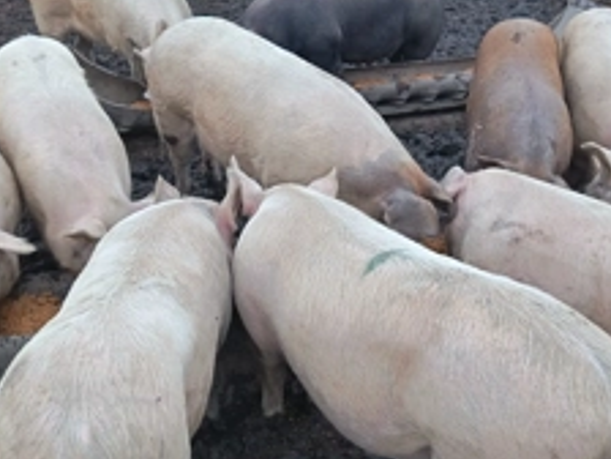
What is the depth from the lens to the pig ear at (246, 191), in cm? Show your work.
Edges: (233, 155), (253, 214)
Actual size parallel to the image plane: about 18.1 cm
Size in pixels = sqrt((253 - 233)^2 + (214 - 155)^2) = 62 px
Focal length: about 760 px
Depth = focal length * actual size / size in pixels = 760 * 18.1 / 62 = 221.9 cm
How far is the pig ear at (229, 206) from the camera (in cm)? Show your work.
Edges: (230, 165), (229, 245)
Actual size parallel to the image plane: about 23.2 cm
Size in pixels = sqrt((230 - 229)^2 + (245 - 165)^2) = 80 px
Depth = focal length * actual size / size in pixels = 760 * 23.2 / 80 = 220.4 cm
